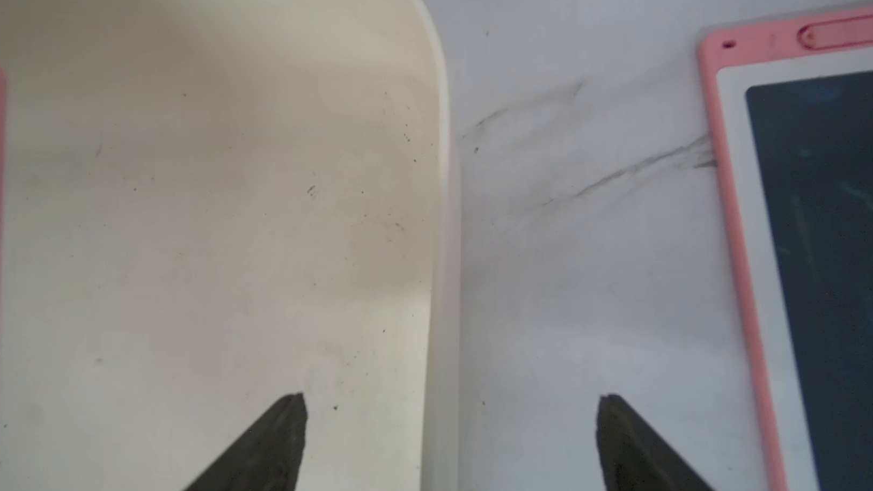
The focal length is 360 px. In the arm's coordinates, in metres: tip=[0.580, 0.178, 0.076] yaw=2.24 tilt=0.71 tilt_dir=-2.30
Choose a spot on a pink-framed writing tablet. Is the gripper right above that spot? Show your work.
Pink-framed writing tablet: at (841, 96)
Where the gripper would land: (468, 379)
Gap right in the image ≈ 0.135 m
Gap up in the image ≈ 0.095 m
Image right, in the arm's axes = (cos(yaw), sin(yaw)) = (cos(2.24), sin(2.24)) = (-0.620, 0.784)
Image up, in the arm's axes = (-sin(yaw), cos(yaw)) = (-0.784, -0.620)
Move = gap right * image right + gap up * image up = 0.135 * (-0.620, 0.784) + 0.095 * (-0.784, -0.620) = (-0.158, 0.047) m
Target = tip + move = (0.580, 0.178) + (-0.158, 0.047) = (0.422, 0.225) m
Distance to move = sqrt((-0.158)^2 + 0.047^2) = 0.165 m
Lined up (within 0.02 m)? 0.165 >= 0.02, so no
